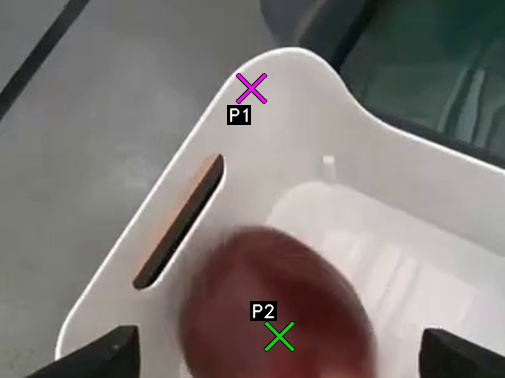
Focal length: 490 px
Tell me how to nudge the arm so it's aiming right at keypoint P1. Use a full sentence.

For the TCP to aim directly at keypoint P1, the required in-plane correction is 0.6cm to the left and 5.4cm up.

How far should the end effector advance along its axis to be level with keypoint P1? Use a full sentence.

The remaining forward travel before the fingers are even with keypoint P1 is 8.7cm.

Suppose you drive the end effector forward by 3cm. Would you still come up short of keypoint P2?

yes

